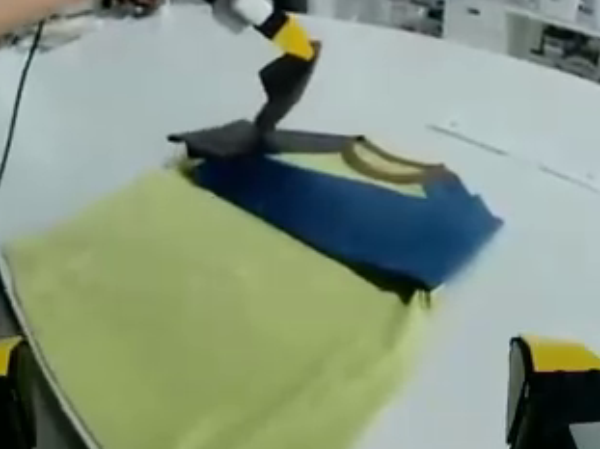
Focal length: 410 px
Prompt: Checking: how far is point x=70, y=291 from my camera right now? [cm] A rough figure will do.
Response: 31

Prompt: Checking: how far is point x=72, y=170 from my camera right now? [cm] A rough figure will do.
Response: 48

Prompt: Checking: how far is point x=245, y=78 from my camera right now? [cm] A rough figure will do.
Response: 76

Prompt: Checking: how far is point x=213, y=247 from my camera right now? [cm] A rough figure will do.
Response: 37

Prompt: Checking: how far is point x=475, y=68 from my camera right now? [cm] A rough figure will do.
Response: 83

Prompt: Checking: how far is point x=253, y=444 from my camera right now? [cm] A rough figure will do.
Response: 22

